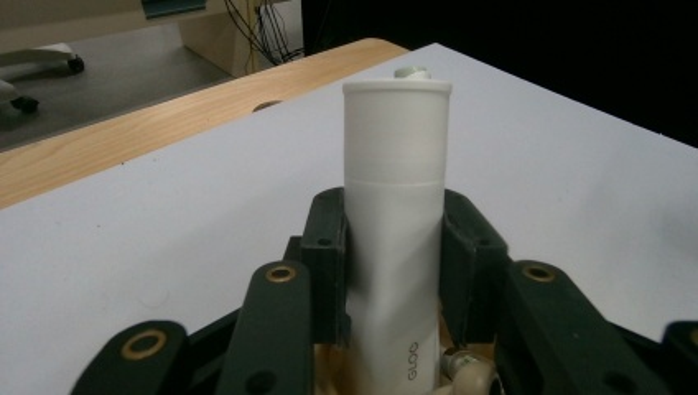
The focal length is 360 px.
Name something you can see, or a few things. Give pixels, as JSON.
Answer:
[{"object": "white tube", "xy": [395, 223]}]

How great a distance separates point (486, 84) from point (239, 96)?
0.27 m

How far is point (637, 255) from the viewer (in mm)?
235

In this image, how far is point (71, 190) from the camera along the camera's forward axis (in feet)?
0.73

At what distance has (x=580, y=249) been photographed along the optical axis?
23.4 cm

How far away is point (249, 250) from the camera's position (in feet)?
0.67

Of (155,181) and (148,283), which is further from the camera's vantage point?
(155,181)

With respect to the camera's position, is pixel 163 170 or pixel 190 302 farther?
pixel 163 170

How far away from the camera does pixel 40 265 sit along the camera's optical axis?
0.18 metres

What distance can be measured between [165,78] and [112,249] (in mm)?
1607

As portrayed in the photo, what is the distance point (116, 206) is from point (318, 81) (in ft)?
0.85

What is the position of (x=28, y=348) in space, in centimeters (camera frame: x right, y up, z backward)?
(-14.0, -6.6, -15.5)

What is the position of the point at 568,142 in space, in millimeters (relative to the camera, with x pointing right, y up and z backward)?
(207, 51, -331)

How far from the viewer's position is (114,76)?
59.91 inches

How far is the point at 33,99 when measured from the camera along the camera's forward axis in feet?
4.20

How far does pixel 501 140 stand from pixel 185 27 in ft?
6.04

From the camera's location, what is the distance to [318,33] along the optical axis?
134.0 cm

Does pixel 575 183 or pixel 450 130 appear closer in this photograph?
pixel 575 183
